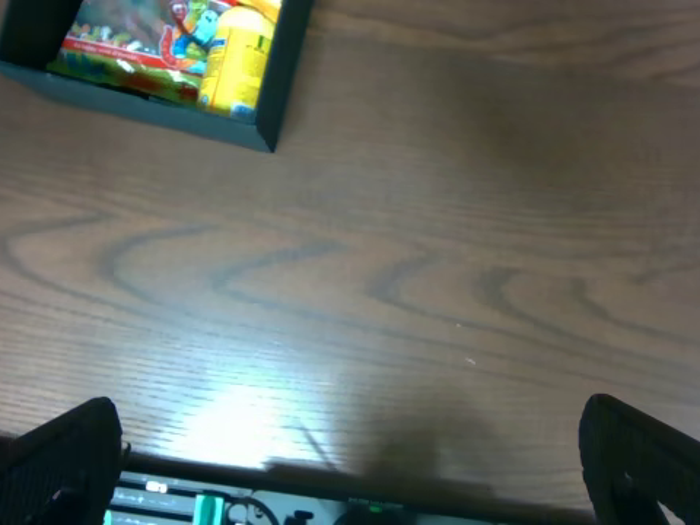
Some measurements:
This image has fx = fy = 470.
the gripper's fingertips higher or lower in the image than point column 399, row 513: higher
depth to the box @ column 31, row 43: 377 mm
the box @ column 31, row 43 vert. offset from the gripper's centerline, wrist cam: 74 mm up
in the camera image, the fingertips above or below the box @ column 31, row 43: below
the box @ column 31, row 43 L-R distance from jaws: 253 mm left
